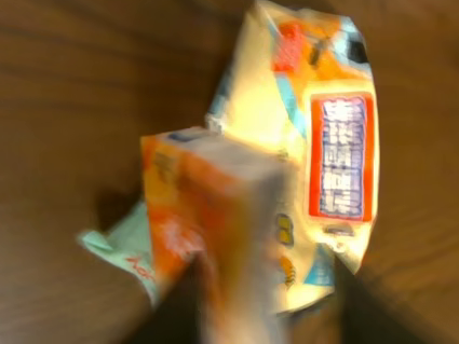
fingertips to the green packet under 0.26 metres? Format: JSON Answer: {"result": true}
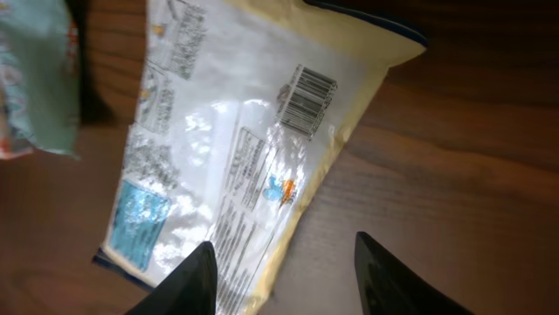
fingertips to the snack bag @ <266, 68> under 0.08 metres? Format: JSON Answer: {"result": false}
